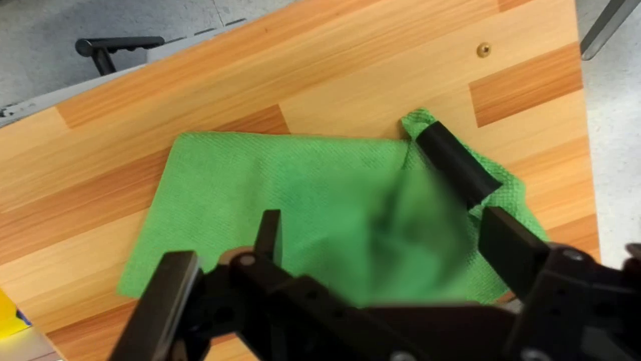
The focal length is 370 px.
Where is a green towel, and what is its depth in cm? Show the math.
Pixel: (381, 232)
Endpoints: (148, 214), (524, 203)
Size in the image = √((524 - 148)² + (214 - 203)²) = 376 px
True size ≈ 22.4 cm
Depth = focal length × true size / size in the image = 370 × 22.4 / 376 = 22.0 cm
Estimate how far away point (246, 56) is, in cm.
21.0
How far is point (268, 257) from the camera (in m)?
0.122
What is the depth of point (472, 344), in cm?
8.3
